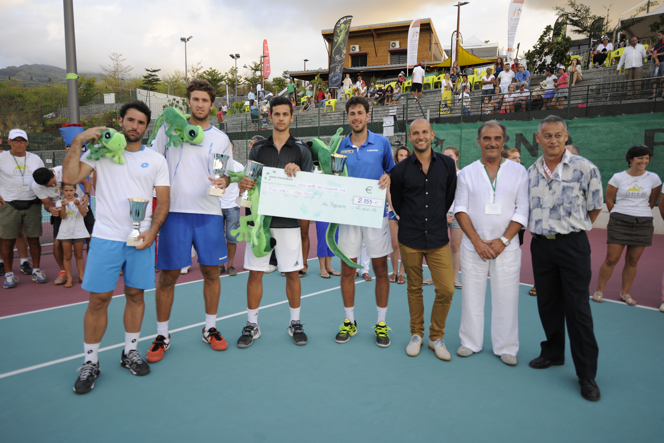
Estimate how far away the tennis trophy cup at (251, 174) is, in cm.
332.0
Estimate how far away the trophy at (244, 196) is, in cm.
332.0
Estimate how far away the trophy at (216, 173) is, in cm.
310.3
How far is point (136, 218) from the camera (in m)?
2.645
